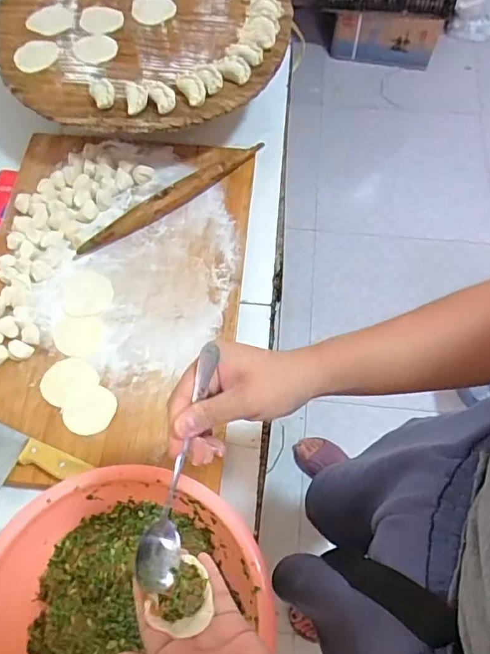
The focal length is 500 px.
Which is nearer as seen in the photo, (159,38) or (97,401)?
(97,401)

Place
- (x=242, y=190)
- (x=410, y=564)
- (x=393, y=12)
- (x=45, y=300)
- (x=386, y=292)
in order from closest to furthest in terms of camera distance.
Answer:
(x=410, y=564), (x=45, y=300), (x=242, y=190), (x=386, y=292), (x=393, y=12)

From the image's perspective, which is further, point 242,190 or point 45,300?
point 242,190

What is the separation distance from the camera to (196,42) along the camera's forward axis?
0.833 metres

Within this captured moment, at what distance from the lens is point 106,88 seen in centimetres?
73.8

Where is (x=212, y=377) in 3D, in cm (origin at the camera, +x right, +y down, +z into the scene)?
(-2.3, 3.6, 34.8)

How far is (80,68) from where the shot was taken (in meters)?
0.792

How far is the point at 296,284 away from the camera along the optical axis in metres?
1.540

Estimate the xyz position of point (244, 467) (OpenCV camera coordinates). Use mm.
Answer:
(-1, 176, 605)

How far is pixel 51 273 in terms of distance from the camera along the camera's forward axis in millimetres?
714

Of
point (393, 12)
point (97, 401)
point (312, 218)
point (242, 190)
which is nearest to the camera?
point (97, 401)

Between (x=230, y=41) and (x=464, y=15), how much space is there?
1675mm

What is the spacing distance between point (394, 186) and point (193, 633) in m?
1.727

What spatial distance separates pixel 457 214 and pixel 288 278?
2.114 ft

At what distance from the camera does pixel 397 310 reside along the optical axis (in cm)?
156.9

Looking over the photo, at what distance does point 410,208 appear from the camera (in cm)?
173.7

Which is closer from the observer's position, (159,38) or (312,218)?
(159,38)

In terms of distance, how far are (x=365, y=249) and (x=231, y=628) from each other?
1.432 meters

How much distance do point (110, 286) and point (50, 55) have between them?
0.388 metres

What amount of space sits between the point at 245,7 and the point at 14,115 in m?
0.436

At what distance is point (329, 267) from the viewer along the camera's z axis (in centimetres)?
163.9

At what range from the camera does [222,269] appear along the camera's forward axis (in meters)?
0.734

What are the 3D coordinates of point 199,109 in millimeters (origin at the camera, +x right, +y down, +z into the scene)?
(-67, -307, 746)
